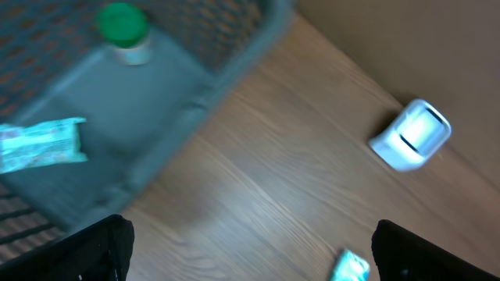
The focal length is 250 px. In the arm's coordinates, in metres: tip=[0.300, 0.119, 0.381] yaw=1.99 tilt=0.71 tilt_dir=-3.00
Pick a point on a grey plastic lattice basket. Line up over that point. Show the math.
Grey plastic lattice basket: pixel (144, 104)
Where the gripper would land: (200, 204)
Error right in the image ~ -0.108 m
Error up in the image ~ 0.174 m
Image right, in the arm's axes = (cos(yaw), sin(yaw)) = (cos(1.99), sin(1.99)) = (-0.407, 0.913)
Image up, in the arm's axes = (-sin(yaw), cos(yaw)) = (-0.913, -0.407)
Move = error right * image right + error up * image up = -0.108 * (-0.407, 0.913) + 0.174 * (-0.913, -0.407) = (-0.115, -0.169) m
Target = tip + move = (0.300, 0.119) + (-0.115, -0.169) = (0.185, -0.050) m
Length of the move = sqrt((-0.115)**2 + (-0.169)**2) = 0.204 m
Already lined up (within 0.02 m)? 0.204 >= 0.02, so no
